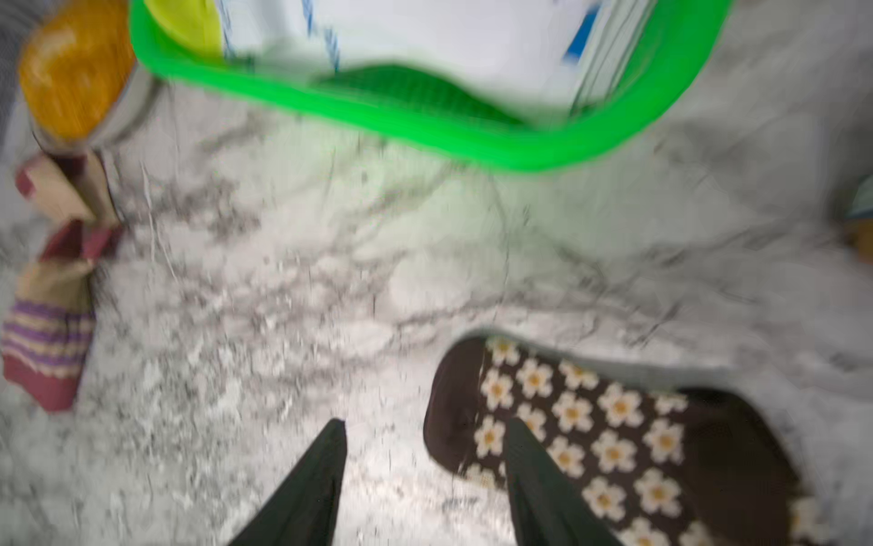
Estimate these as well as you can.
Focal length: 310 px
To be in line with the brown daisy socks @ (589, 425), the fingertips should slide 0.102 metres right.
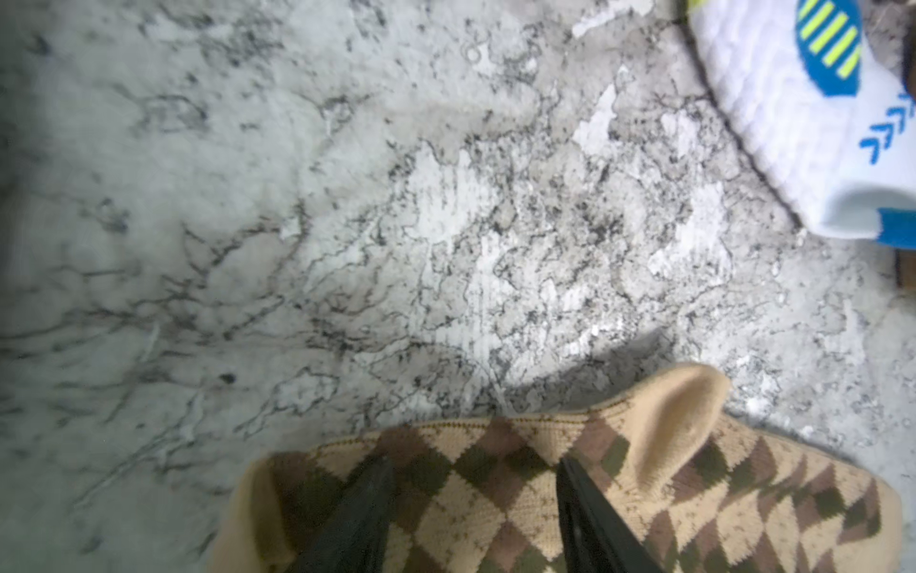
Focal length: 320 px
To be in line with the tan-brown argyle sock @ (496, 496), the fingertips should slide 0.008 metres right.
